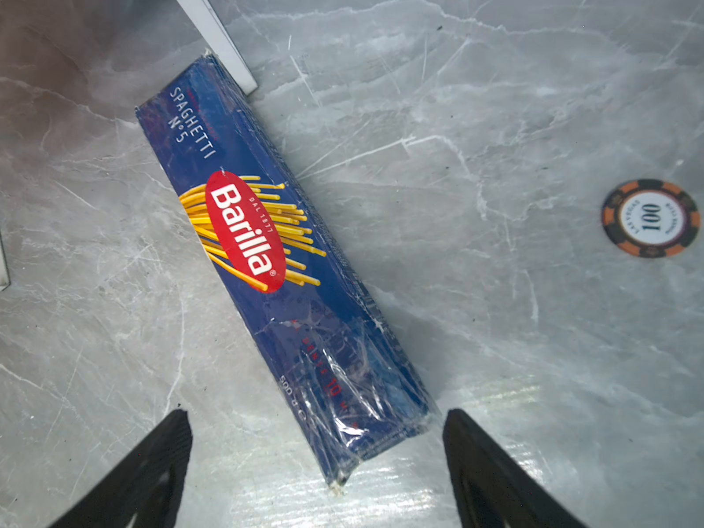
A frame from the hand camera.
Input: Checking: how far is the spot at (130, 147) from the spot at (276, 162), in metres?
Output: 0.166 m
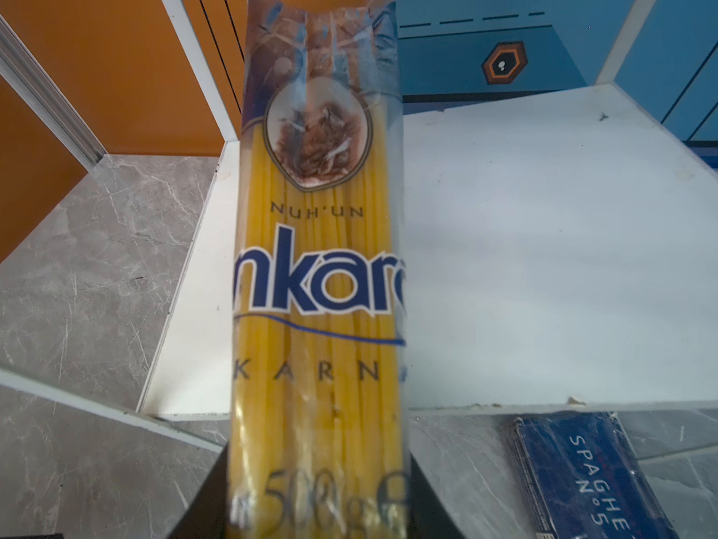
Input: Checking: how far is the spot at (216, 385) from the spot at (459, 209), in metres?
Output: 0.153 m
